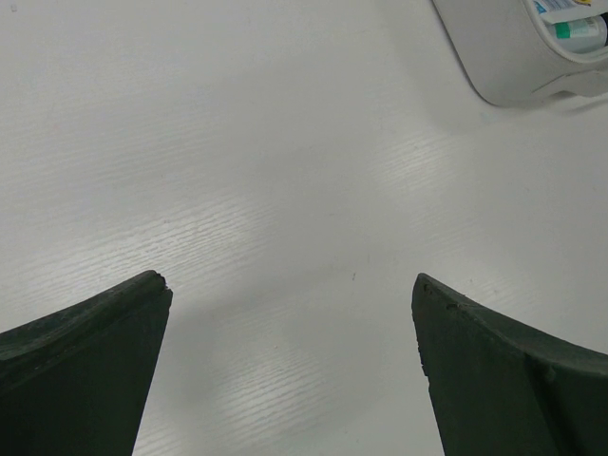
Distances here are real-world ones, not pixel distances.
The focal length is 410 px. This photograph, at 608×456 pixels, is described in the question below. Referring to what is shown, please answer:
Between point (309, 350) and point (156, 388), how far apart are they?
0.109m

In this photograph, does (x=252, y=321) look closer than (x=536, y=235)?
Yes

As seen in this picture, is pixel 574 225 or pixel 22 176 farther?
pixel 574 225

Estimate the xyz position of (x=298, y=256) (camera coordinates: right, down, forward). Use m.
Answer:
(-0.004, 0.022, 0.312)

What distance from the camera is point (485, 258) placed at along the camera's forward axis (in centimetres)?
35.0

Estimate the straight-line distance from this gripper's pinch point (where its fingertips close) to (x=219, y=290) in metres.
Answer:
0.158

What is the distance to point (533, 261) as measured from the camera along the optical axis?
0.361 m

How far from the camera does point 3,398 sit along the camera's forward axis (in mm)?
68

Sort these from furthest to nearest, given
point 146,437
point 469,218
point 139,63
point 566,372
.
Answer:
point 469,218 > point 139,63 > point 146,437 > point 566,372

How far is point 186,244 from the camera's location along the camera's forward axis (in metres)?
0.295

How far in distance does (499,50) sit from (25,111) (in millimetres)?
357

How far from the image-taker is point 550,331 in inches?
13.98

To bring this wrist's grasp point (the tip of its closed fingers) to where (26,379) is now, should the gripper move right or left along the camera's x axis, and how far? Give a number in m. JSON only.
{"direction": "left", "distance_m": 0.044}

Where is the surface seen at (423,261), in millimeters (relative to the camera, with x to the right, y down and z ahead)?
(97, 28, 336)

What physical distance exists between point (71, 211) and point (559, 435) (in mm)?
298

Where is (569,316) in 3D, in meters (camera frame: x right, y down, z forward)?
(0.234, 0.079, 0.362)

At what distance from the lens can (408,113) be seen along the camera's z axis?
13.84 inches

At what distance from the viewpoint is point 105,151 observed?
0.953 ft

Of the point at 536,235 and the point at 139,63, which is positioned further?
the point at 536,235

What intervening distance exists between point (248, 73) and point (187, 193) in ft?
0.351

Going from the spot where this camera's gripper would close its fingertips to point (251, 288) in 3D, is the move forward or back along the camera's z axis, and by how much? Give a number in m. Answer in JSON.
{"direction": "forward", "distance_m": 0.152}

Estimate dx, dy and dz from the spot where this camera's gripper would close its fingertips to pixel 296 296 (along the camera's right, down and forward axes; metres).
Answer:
(0.000, 0.033, 0.158)

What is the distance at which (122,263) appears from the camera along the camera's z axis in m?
0.282

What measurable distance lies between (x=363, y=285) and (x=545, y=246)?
0.581 ft

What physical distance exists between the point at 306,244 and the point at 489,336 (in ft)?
0.759

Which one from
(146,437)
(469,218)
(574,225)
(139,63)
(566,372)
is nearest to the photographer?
(566,372)

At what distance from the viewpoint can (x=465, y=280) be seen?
34.3 cm
